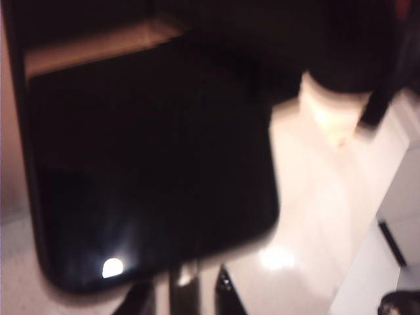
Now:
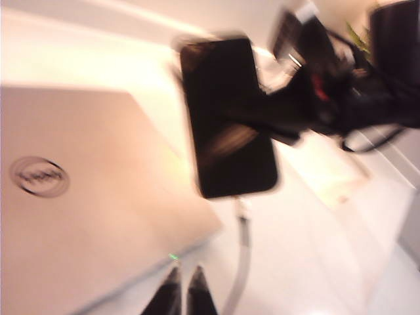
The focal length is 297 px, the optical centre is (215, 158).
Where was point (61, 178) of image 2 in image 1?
out of view
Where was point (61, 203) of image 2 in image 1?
out of view
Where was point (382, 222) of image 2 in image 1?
[378, 174]
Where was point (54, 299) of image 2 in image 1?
out of view
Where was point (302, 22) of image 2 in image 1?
out of view
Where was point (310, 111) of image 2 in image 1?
out of view
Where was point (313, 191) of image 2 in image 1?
[319, 128]
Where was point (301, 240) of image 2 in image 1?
[302, 178]
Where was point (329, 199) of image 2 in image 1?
[332, 140]
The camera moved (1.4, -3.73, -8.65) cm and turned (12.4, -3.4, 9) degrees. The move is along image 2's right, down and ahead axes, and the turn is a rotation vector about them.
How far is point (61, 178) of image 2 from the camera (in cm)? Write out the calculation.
Same point in image 1: out of view, so can't triangulate
Depth ≈ 26.9 cm
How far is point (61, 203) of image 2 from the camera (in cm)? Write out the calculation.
Same point in image 1: out of view, so can't triangulate
Depth ≈ 25.4 cm
